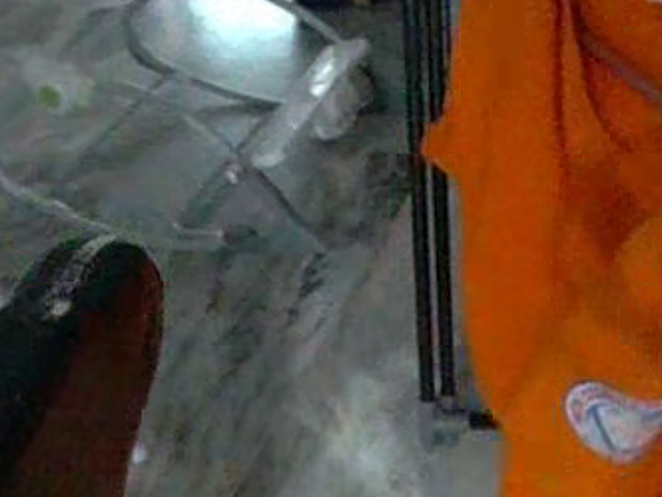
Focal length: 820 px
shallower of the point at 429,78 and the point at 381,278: The point at 429,78
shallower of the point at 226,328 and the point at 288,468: The point at 288,468
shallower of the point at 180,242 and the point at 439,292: The point at 439,292
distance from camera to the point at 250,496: 90.3 centimeters
